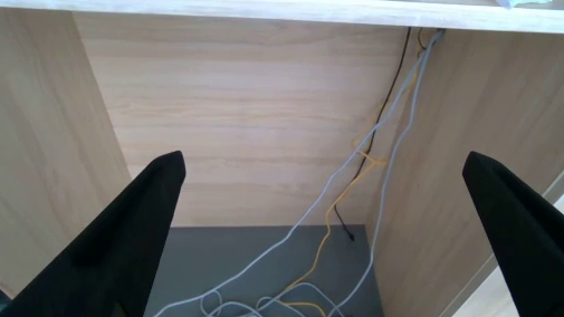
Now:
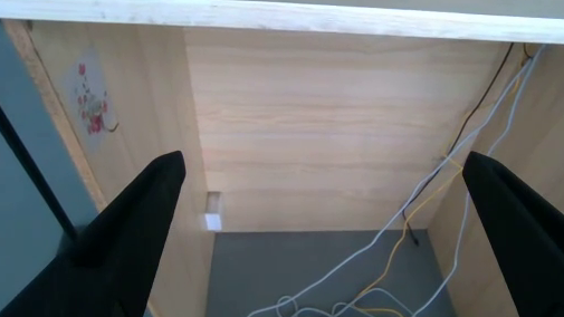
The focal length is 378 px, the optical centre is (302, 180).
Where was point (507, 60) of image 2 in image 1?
[406, 52]
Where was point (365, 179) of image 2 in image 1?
[291, 173]
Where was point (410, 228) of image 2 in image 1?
[343, 223]
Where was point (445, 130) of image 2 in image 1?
[360, 123]
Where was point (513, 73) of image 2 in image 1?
[411, 64]
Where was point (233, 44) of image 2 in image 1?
[128, 36]
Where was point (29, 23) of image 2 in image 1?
out of view
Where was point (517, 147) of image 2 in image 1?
[421, 140]
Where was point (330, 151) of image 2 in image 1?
[248, 144]
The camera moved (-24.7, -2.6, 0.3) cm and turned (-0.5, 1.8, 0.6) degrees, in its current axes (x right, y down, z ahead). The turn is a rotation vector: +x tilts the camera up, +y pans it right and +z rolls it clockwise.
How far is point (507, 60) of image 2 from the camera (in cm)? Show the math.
Match in image 1: (406, 52)
Lens distortion: small
With the camera's turn undone = (406, 52) rotated by (0.5, -1.8, -0.6) degrees = (392, 48)
Shift in x = 392 − 507 = -115 px
Pixels from centre = 392 − 302 = 90 px
Depth = (focal length × move right − pixels from centre × move ahead) ÷ shift = (378 × (-24.7) − 90 × 0.3) ÷ (-115) = (-9336.6 − 27) ÷ (-115) = -9363.6 ÷ (-115) = 81.4 cm
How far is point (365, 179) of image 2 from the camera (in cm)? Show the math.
Match in image 1: (291, 173)
Lens distortion: small
With the camera's turn undone = (291, 173) rotated by (0.5, -1.8, -0.6) degrees = (279, 170)
Shift in x = 279 − 365 = -86 px
Pixels from centre = 279 − 302 = -23 px
Depth = (focal length × move right − pixels from centre × move ahead) ÷ shift = (378 × (-24.7) − (-23) × 0.3) ÷ (-86) = (-9336.6 − (-6.9)) ÷ (-86) = -9329.7 ÷ (-86) = 108.5 cm
